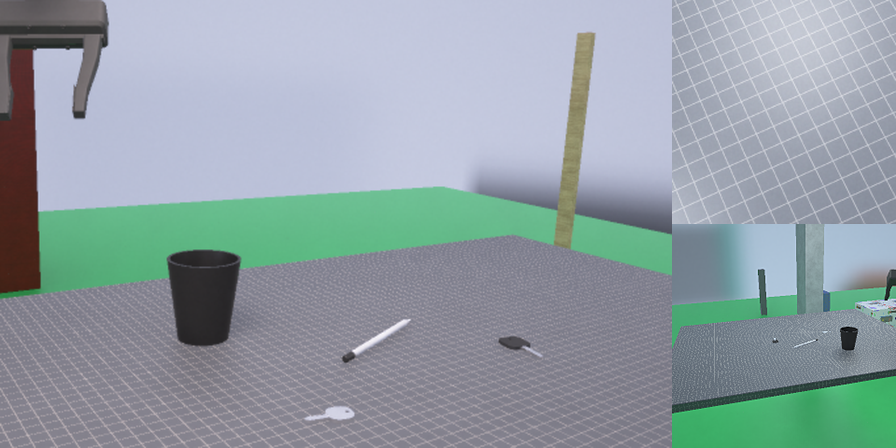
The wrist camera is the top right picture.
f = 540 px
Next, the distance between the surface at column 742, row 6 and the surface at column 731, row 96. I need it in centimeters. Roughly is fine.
7 centimeters

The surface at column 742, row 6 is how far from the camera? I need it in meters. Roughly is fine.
0.40 meters

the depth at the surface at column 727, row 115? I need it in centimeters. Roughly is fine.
38 centimeters

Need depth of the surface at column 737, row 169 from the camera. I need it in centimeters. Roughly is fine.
36 centimeters

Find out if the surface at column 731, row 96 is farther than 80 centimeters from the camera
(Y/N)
N

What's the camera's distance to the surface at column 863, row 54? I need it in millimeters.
389 millimeters

